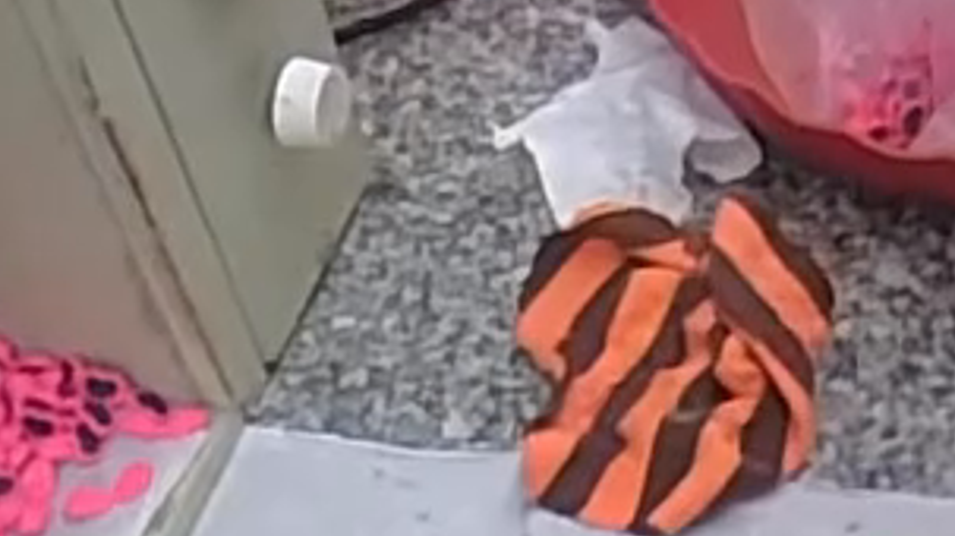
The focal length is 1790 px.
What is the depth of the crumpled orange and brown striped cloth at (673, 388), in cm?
51.8
